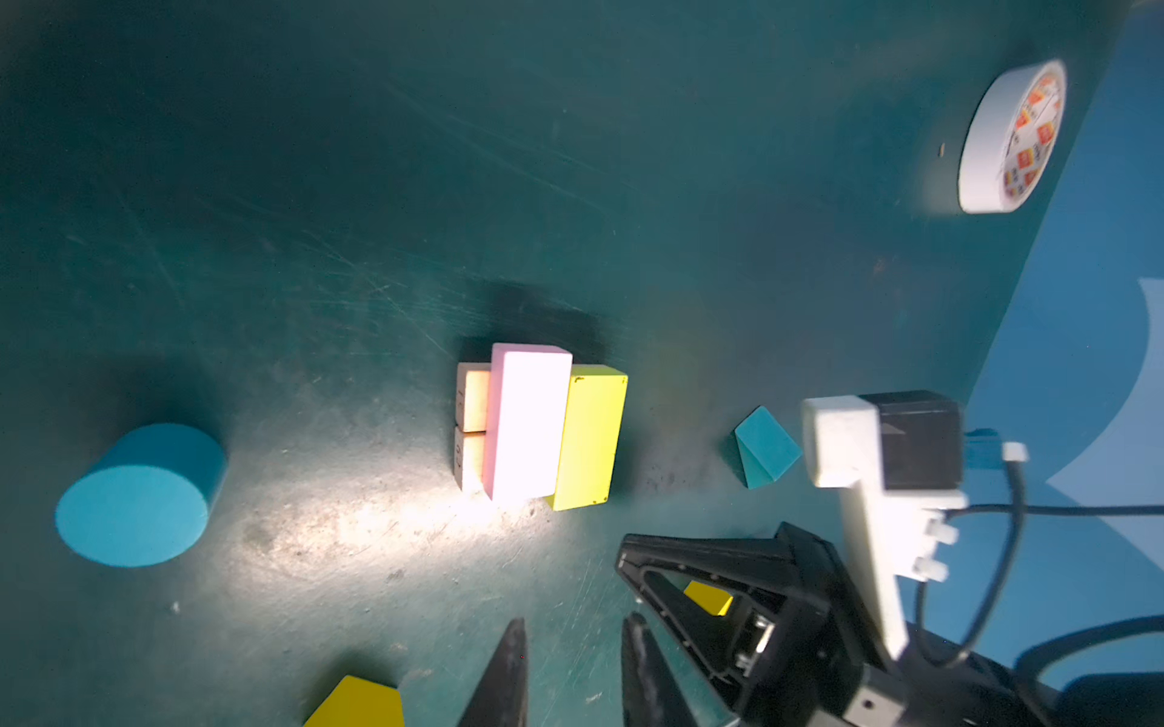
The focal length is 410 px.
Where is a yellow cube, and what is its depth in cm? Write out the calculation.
Pixel: (596, 400)
Endpoints: (576, 507), (602, 365)
Apparent size = sqrt((602 - 576)**2 + (507 - 365)**2) = 144 px
Actual size ~ 6.2 cm
Depth = focal length * actual size / apparent size = 410 * 6.2 / 144 = 17.7 cm
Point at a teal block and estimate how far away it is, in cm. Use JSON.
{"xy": [770, 452], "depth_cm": 27.6}
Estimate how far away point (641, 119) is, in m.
0.181
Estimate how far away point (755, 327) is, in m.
0.260
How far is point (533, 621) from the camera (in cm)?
24.1
